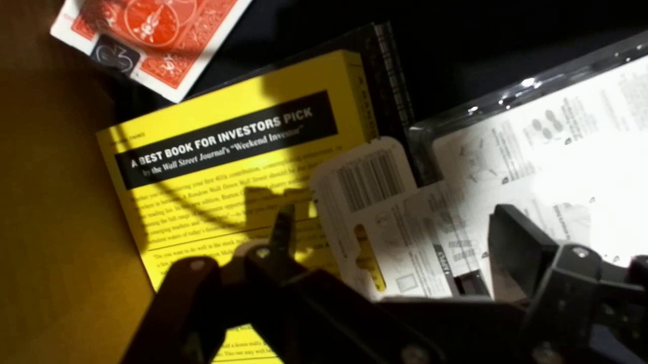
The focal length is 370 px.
From the lens, the surface at (130, 296) is about 194mm away.
Measured from the camera, the yellow book at (228, 152) is 181mm away.
Comparing how far the surface at (11, 119) and the surface at (574, 51) are from the camera, the farther is the surface at (574, 51).
